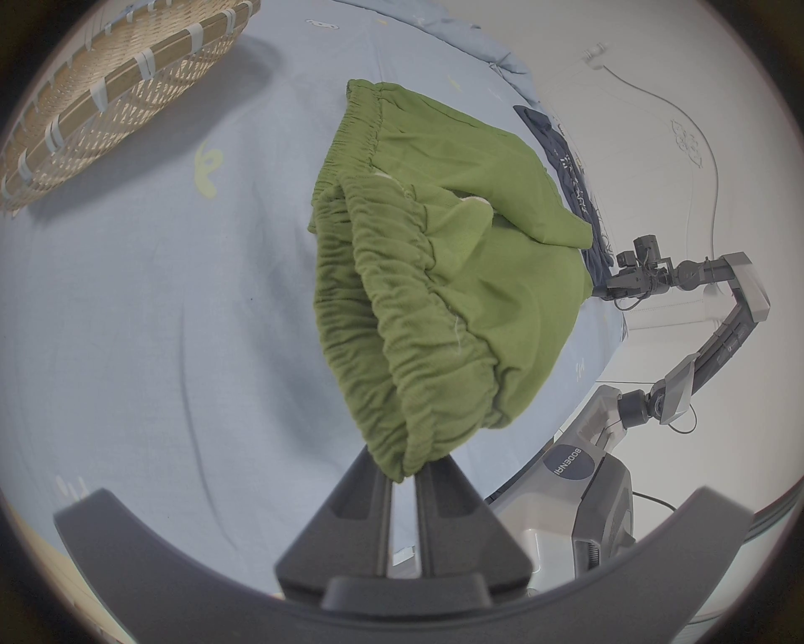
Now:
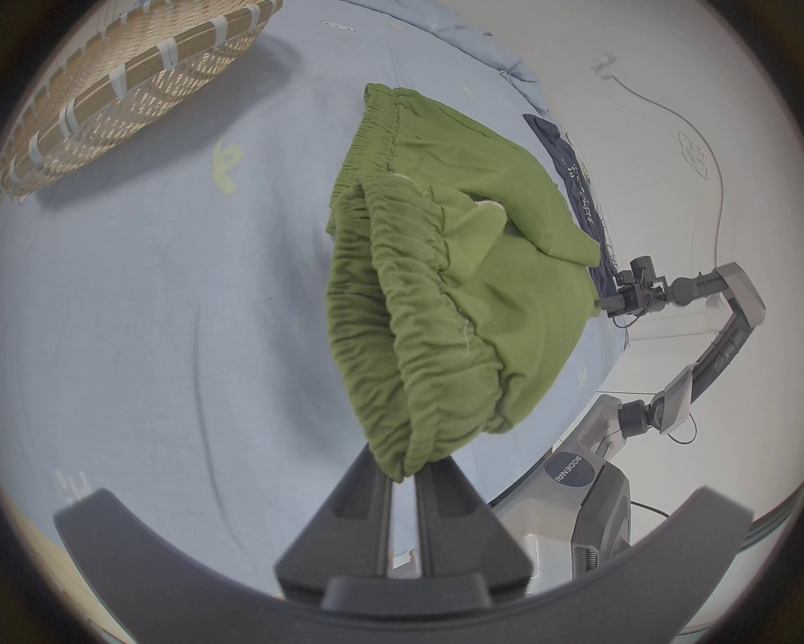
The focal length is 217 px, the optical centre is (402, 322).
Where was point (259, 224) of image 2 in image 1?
[240, 225]
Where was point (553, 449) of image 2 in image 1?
[553, 441]
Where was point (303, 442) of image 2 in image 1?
[291, 442]
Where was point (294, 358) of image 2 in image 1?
[278, 358]
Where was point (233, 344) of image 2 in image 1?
[218, 346]
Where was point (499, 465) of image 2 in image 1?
[496, 459]
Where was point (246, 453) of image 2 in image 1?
[235, 453]
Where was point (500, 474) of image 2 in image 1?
[497, 469]
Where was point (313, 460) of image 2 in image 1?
[301, 460]
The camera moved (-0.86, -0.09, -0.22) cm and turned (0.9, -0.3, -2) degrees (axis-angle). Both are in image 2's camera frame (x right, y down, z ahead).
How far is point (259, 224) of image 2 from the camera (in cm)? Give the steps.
Match in image 1: (240, 225)
Lens distortion: too large to triangulate
Depth by eye ≈ 10.4 cm
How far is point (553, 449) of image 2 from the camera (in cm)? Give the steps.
Match in image 1: (553, 441)
Lens distortion: too large to triangulate
Depth by eye ≈ 26.9 cm
